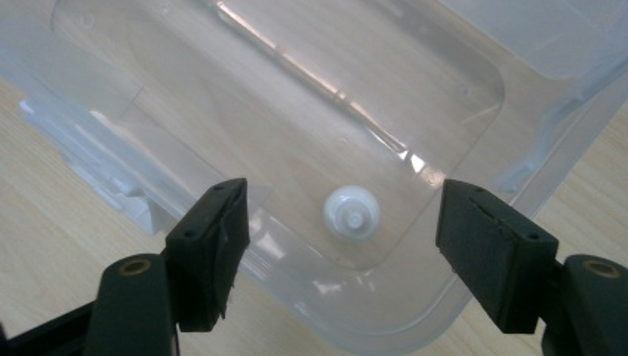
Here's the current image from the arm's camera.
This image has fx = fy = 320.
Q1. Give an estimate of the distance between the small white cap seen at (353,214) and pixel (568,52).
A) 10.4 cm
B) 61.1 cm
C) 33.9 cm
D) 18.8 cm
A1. D

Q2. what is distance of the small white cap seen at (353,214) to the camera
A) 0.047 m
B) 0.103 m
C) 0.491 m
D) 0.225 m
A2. D

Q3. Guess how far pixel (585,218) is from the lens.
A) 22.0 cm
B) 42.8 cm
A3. A

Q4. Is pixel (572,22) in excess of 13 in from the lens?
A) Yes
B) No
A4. B

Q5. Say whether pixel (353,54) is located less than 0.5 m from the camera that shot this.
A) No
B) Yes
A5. B

